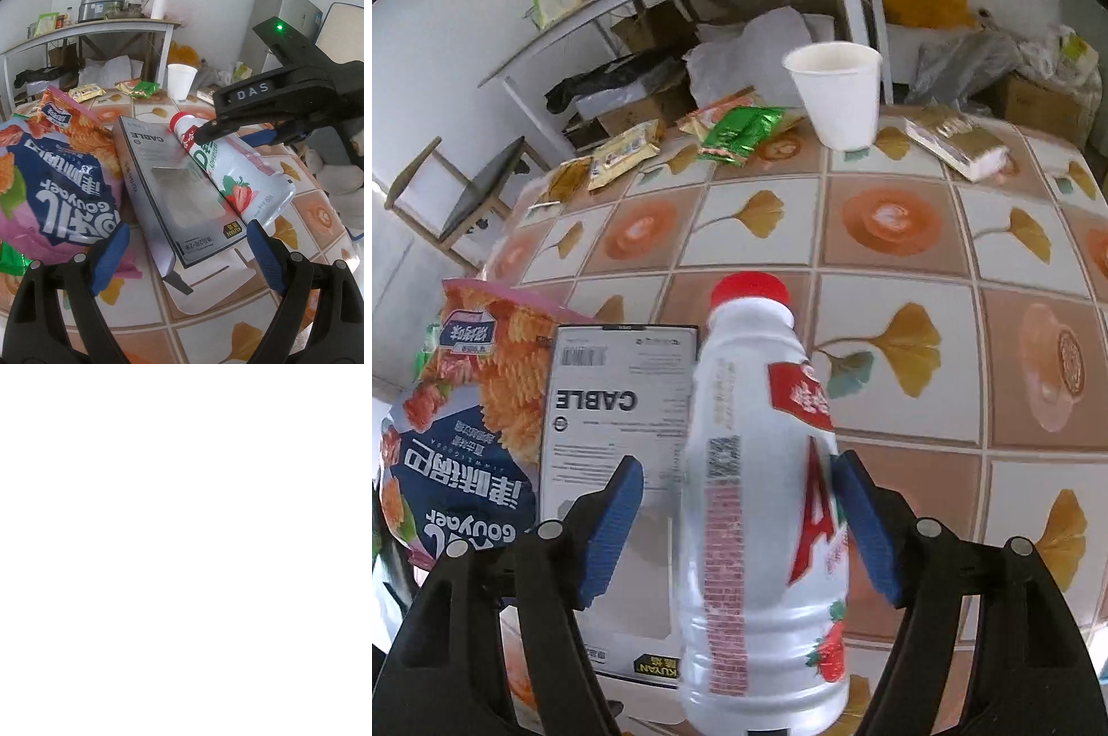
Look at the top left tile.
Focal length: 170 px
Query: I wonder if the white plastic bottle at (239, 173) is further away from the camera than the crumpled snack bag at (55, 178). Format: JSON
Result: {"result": true}
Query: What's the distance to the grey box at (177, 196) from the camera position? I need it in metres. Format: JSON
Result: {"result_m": 0.146}
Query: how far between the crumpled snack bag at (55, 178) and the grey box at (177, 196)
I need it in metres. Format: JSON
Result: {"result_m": 0.099}
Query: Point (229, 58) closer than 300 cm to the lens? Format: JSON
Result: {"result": true}
